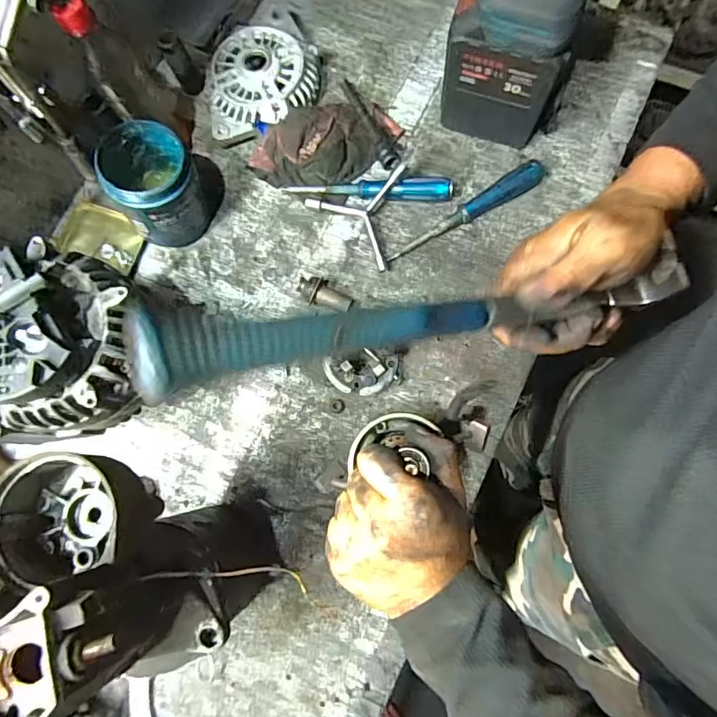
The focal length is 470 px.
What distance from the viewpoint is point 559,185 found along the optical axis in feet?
1.812

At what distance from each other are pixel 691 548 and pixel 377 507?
0.568 ft

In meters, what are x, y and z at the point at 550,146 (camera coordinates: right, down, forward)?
(0.228, -0.251, 0.563)

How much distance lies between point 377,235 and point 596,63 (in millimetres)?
348

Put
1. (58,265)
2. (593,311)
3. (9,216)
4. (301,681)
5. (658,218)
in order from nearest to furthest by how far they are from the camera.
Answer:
(658,218)
(593,311)
(58,265)
(301,681)
(9,216)

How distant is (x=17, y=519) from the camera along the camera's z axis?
314 mm

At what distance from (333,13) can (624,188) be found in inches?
20.23

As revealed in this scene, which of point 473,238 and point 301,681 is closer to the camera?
point 301,681

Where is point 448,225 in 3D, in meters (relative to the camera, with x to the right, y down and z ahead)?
(0.102, -0.149, 0.532)

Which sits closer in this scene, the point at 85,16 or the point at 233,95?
the point at 85,16

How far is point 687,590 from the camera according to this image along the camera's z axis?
25.0 centimetres

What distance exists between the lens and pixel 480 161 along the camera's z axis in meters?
0.563

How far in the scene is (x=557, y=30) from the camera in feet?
1.373

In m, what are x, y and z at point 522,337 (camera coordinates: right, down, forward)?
(0.104, -0.013, 0.296)

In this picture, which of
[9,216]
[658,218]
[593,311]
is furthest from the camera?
[9,216]

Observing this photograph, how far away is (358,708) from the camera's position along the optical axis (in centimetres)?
44.9

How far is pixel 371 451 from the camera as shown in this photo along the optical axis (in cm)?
30.0

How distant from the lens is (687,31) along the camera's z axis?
99.4 cm

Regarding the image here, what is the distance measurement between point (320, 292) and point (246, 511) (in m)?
0.248

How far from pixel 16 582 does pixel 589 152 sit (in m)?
0.673

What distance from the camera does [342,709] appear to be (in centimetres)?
44.9

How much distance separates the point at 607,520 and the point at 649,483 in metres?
0.044

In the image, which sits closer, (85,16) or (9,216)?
(85,16)
